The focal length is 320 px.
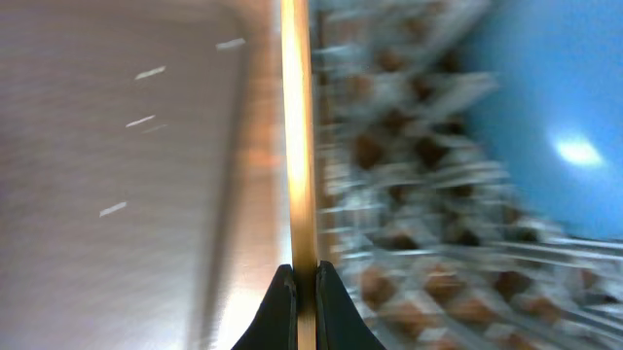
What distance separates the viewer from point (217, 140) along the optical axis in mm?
265

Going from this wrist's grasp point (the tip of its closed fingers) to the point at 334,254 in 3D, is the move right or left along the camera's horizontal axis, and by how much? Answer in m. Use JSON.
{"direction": "right", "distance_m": 0.020}

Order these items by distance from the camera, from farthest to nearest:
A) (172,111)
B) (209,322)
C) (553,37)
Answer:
1. (172,111)
2. (209,322)
3. (553,37)

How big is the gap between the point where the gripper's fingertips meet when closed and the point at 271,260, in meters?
0.168

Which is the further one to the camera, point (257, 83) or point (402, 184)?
point (257, 83)

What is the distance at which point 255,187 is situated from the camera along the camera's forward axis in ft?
0.866

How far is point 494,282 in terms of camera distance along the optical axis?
0.808ft

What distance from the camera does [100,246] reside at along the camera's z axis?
0.249 meters

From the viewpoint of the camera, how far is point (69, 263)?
24.6 centimetres

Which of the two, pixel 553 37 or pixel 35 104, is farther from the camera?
pixel 35 104

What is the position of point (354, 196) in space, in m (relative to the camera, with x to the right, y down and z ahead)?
(0.036, 0.019, 0.250)

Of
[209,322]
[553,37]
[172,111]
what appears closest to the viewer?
[553,37]

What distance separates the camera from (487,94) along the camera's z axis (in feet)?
0.642

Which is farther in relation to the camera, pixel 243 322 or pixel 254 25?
pixel 254 25

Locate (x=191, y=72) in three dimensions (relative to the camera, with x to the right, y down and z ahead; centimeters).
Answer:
(-10.2, -8.7, 27.3)

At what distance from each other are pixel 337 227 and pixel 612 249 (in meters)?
0.190

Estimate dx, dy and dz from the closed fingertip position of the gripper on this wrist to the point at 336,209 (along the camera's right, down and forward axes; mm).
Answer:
(22, -6, 153)

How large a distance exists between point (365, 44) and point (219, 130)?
0.146 metres

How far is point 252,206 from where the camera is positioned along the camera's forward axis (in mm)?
262

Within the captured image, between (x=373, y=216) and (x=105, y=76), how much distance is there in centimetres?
25.5

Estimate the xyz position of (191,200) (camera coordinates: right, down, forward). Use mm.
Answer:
(-96, 23, 257)

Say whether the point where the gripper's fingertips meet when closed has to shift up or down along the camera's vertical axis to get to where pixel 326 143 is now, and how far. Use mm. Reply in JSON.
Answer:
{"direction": "up", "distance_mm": 59}

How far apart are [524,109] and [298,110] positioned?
0.163 metres

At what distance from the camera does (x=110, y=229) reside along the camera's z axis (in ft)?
0.823

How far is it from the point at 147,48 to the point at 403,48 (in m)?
0.223

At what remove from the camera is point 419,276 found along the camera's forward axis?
24.7cm

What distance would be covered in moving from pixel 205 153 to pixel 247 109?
0.051m
